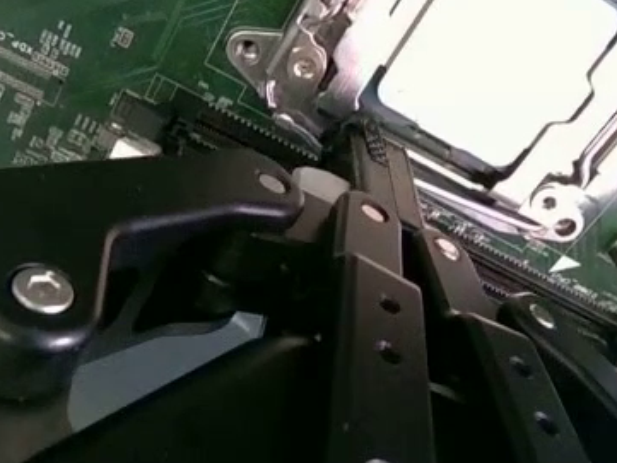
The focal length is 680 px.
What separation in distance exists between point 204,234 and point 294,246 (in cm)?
1.5

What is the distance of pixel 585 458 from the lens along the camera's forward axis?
0.083 metres

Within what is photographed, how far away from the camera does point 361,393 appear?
0.076m

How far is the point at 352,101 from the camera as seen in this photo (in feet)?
0.504

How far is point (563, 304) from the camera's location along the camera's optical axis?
7.52 inches

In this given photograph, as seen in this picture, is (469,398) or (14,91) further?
(14,91)

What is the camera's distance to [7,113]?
0.533 feet

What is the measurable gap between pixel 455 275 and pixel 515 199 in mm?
59

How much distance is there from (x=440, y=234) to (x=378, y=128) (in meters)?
0.036

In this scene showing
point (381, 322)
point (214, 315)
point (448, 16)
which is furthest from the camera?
point (448, 16)

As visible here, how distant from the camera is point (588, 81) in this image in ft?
0.497

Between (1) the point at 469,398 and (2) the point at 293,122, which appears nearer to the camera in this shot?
(1) the point at 469,398

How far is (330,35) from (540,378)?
8.7 cm

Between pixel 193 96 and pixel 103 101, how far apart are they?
0.072 ft

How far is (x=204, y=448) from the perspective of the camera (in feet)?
0.232

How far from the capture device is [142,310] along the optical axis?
105 mm

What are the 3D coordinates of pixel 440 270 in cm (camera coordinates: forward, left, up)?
(11.7, -2.3, -0.7)

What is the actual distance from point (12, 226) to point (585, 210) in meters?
0.145

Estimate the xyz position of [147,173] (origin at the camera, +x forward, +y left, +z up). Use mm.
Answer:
(101, 24, 9)

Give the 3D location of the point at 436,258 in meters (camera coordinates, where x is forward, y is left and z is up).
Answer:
(0.120, -0.023, -0.005)

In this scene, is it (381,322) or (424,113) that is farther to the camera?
(424,113)

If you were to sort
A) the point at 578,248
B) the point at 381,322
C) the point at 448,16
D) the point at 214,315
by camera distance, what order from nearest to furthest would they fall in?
the point at 381,322 < the point at 214,315 < the point at 448,16 < the point at 578,248

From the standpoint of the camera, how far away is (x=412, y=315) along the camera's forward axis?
0.095 meters
